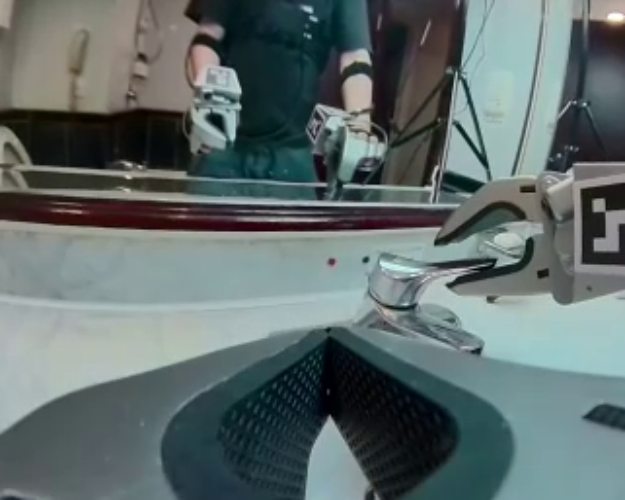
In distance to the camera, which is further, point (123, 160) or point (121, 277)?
point (123, 160)

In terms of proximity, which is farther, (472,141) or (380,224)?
(472,141)

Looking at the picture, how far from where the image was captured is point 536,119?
2.344ft

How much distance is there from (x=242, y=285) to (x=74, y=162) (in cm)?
162.9

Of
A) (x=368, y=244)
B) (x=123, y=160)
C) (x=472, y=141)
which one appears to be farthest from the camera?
(x=123, y=160)

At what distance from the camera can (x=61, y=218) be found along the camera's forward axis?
0.248m

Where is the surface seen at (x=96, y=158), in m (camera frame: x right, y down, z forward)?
(-1.204, -0.448, 1.370)

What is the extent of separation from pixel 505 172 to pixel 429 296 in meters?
0.674

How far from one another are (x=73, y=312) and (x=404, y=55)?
1.883 metres

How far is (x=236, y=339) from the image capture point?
31.7 cm

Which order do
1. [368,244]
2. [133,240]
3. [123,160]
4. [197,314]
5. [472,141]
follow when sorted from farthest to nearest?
1. [123,160]
2. [472,141]
3. [368,244]
4. [197,314]
5. [133,240]

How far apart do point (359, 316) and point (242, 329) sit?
129 millimetres

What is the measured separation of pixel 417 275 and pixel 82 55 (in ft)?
5.827

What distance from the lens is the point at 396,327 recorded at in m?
0.281

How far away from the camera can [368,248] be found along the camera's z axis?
0.400 metres

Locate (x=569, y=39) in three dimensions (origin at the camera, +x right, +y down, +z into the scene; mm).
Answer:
(784, -587, 549)

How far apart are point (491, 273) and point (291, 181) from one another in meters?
0.755

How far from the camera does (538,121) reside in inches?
28.01

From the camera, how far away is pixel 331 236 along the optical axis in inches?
14.47

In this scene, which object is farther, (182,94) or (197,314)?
(182,94)

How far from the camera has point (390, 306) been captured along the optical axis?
29.5 centimetres

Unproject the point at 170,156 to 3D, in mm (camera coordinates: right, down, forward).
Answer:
(-992, -611, 1851)

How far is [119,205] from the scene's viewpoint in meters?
0.269
